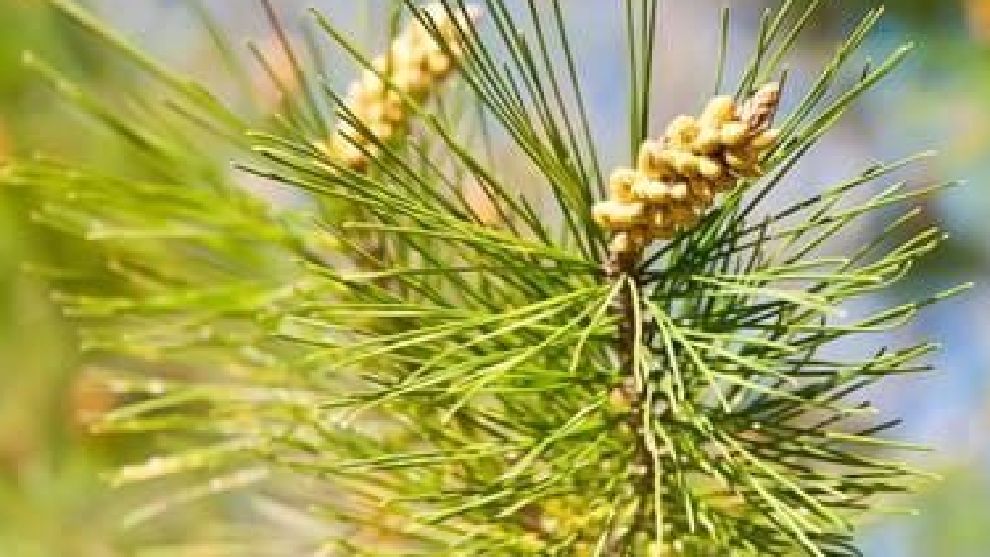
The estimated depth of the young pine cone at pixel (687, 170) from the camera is 0.375 meters.
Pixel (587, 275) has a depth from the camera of 0.413 meters.
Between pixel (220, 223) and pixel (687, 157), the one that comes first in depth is pixel (687, 157).
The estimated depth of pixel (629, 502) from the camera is 0.421 meters.
